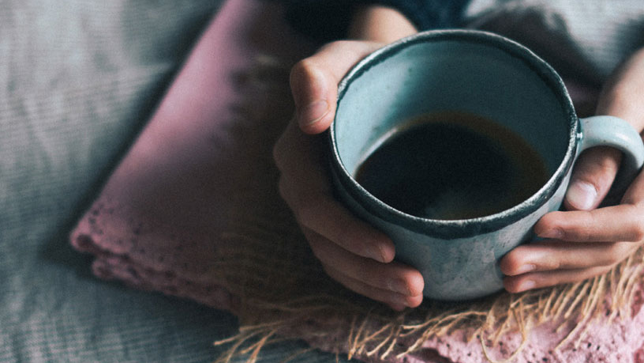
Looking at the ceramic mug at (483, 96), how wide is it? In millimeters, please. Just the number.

123

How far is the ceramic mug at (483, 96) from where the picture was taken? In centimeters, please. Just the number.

45.0

